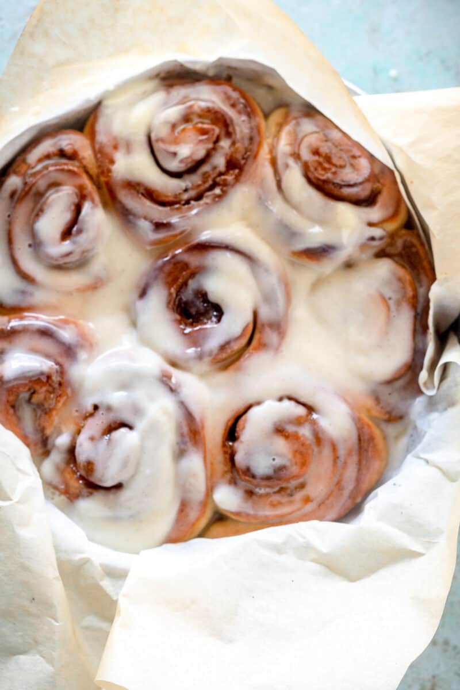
As far as I can tell, the glazed cinnamon roll at <134, 453> is 63.2 cm from the camera.
The real width of the glazed cinnamon roll at <134, 453> is roughly 7.4 cm.
